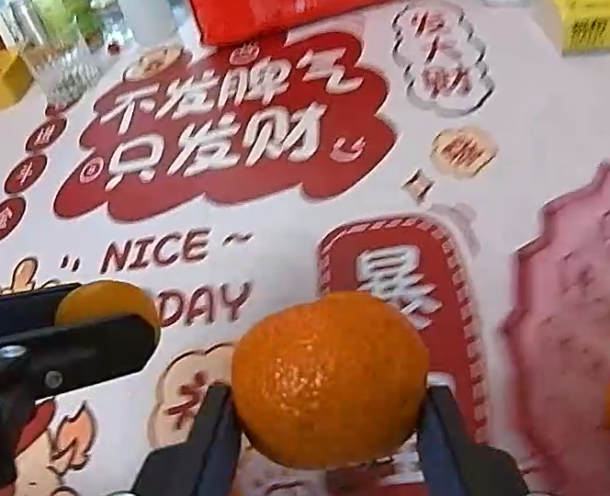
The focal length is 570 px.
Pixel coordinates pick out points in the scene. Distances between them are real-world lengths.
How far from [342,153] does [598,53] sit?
0.912ft

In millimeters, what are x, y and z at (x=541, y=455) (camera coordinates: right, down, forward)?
(94, 83, 199)

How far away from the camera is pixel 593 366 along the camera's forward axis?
26.0 centimetres

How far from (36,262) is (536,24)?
0.54m

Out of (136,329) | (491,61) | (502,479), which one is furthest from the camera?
(491,61)

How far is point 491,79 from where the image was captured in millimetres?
471

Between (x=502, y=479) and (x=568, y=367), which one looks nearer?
(x=502, y=479)

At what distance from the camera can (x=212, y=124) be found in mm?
518

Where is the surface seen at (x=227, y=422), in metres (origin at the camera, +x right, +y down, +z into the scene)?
(-0.016, 0.035, 0.110)

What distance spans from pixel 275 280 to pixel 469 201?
0.483ft

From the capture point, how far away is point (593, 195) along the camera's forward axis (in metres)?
0.28

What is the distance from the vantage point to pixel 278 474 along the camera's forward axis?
28.9 cm

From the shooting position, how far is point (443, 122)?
446 millimetres

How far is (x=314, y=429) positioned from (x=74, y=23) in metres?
0.67

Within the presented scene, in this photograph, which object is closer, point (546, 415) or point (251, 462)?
point (546, 415)

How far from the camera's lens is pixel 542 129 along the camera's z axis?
41.5 centimetres

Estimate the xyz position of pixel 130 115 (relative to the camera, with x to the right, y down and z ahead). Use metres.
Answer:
(-0.186, -0.141, 0.569)

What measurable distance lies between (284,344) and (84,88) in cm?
63.2

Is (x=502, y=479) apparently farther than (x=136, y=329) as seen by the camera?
No

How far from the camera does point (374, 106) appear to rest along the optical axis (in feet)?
1.58

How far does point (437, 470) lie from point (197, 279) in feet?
1.03

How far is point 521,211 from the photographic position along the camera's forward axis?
36.8cm

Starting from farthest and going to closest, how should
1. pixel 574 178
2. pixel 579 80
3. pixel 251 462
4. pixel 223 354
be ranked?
pixel 579 80
pixel 574 178
pixel 223 354
pixel 251 462
